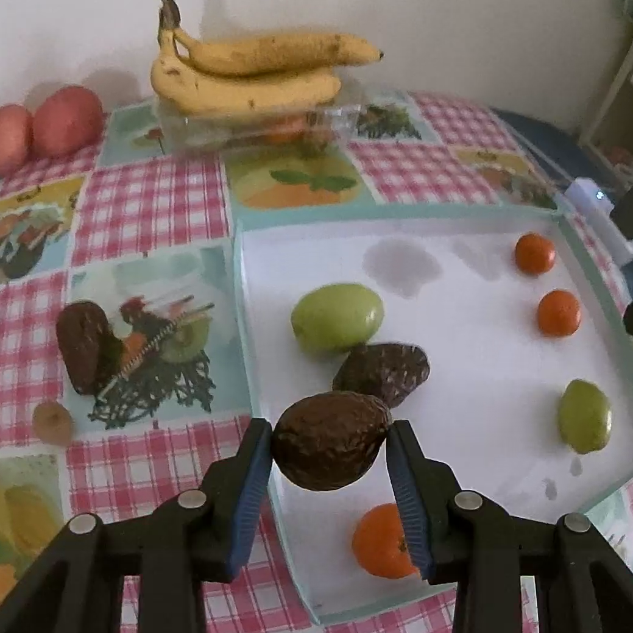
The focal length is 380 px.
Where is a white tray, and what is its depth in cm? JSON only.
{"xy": [482, 413], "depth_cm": 21.3}
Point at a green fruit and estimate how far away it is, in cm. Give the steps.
Pixel: (337, 317)
Edges: (295, 335), (380, 298)
Span in pixels = √((380 - 295)² + (335 - 298)²) = 93 px
True span ≈ 5.0 cm
Distance from the camera = focal length · true span / span in pixels = 380 · 5.0 / 93 = 20.4 cm
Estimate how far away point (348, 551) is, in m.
0.167
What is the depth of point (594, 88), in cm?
42.5
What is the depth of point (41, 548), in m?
0.137
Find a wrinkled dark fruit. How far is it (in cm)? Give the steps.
Pixel: (326, 438)
Edges: (274, 427), (378, 452)
Span in pixels = √((378 - 274)² + (452 - 427)²) = 107 px
True span ≈ 3.2 cm
Distance from the camera = focal length · true span / span in pixels = 380 · 3.2 / 107 = 11.4 cm
